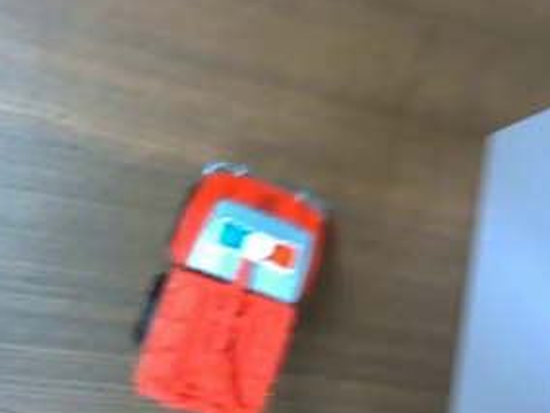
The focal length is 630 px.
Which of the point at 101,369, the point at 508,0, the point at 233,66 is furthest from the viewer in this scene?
the point at 508,0

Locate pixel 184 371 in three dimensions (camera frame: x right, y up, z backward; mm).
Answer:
(-31, -58, -220)

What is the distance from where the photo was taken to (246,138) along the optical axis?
30.3 centimetres

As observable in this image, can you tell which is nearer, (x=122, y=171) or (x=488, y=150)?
(x=122, y=171)

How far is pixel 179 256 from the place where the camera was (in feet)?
0.753

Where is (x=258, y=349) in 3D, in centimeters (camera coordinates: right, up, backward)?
(-0.6, -5.2, -22.7)

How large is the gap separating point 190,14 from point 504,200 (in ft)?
0.564

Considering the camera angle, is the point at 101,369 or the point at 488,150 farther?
the point at 488,150

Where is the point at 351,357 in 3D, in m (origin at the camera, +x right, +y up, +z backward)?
(0.037, -0.073, -0.299)

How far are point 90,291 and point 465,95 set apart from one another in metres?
0.207

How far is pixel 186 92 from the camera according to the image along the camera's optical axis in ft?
0.987

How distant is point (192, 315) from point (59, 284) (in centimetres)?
9.0

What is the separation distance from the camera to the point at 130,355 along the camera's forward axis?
285 mm

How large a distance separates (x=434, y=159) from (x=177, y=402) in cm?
17.5

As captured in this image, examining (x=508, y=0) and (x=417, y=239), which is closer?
(x=417, y=239)

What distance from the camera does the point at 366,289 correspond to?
304mm

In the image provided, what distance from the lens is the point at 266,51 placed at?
0.308 metres

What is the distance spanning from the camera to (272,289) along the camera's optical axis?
0.229 m

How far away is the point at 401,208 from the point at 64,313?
165 mm

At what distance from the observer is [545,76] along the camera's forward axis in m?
0.329

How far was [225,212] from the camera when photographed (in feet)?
0.758

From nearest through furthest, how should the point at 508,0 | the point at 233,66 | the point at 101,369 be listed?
the point at 101,369 < the point at 233,66 < the point at 508,0

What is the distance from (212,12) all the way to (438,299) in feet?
0.580
